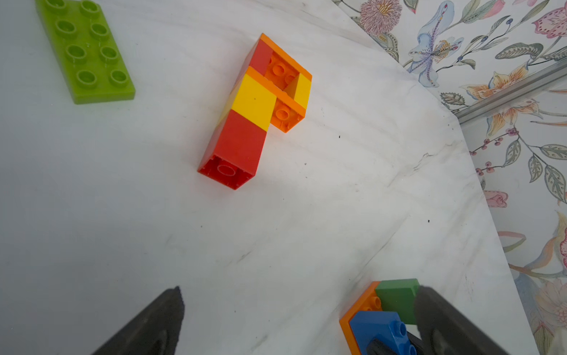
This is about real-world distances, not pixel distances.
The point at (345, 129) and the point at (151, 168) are 9 in apart.
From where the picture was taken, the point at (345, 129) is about 12 in away.
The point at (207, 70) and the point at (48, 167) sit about 5 in from each other.
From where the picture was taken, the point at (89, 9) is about 6 in away.
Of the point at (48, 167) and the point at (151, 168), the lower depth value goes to the point at (48, 167).
